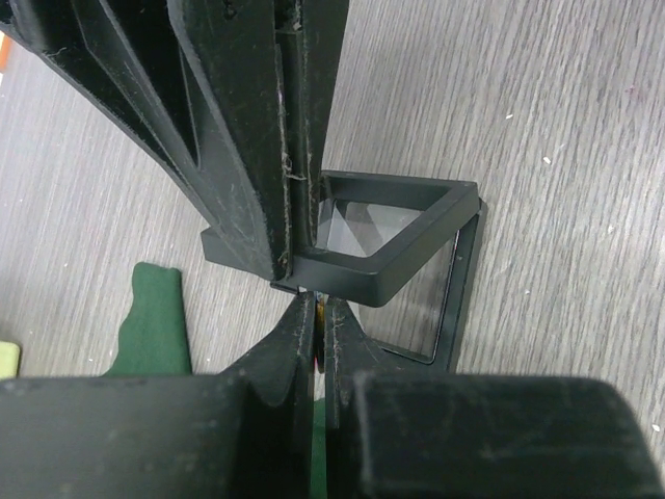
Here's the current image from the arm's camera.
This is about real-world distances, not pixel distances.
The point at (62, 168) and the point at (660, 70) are 41.0 cm apart.
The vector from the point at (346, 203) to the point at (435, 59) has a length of 7.6 cm.
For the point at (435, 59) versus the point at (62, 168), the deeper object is the point at (62, 168).
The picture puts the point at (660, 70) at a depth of 14.8 cm.
